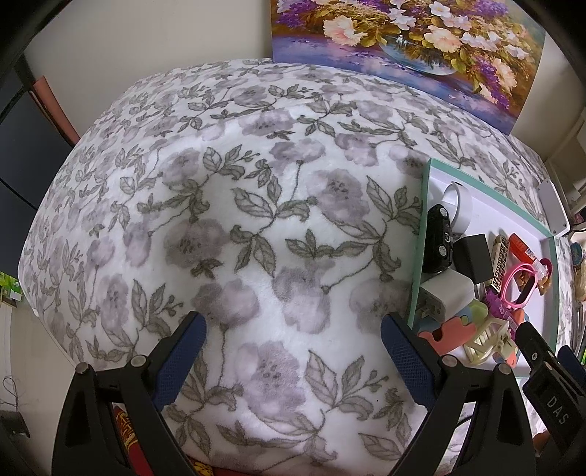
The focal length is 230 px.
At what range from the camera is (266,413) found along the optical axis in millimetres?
162

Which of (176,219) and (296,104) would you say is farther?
(296,104)

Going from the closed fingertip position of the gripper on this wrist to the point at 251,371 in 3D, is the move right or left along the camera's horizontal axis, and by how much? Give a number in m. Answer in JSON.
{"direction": "left", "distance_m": 0.035}

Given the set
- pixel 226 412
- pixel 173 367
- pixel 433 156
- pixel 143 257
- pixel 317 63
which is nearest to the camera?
pixel 173 367

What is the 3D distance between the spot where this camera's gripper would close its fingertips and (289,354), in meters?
0.08

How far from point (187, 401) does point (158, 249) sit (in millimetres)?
166

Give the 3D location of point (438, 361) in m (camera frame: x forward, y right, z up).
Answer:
(0.065, 0.056, -0.042)

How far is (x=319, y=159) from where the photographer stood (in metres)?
0.26

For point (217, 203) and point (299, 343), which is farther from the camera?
point (217, 203)

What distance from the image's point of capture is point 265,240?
22.1 centimetres

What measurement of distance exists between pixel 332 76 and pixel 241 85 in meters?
0.18

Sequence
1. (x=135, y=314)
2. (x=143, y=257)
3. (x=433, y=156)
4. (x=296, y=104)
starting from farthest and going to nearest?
(x=296, y=104) → (x=433, y=156) → (x=143, y=257) → (x=135, y=314)

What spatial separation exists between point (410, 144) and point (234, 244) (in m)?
0.27

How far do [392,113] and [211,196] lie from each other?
29.7 cm

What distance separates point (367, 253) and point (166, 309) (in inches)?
8.27

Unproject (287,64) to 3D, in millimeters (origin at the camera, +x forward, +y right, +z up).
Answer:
(366, -9, 408)

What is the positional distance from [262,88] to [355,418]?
19.27 inches

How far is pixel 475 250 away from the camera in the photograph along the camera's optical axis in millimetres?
174

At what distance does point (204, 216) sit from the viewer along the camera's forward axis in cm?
23.5

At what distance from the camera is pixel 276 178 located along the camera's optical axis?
9.75 inches

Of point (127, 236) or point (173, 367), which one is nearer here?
point (173, 367)

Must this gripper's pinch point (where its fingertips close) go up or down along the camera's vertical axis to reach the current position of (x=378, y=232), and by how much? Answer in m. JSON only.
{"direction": "up", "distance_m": 0.054}

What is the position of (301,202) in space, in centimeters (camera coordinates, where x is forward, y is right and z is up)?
(23.5, 1.0, 5.2)

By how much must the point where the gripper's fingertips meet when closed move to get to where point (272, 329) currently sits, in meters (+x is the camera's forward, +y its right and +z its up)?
(0.060, -0.017, -0.035)

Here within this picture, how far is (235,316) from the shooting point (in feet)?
0.64

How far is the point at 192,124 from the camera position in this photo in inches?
11.81

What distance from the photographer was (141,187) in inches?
10.13
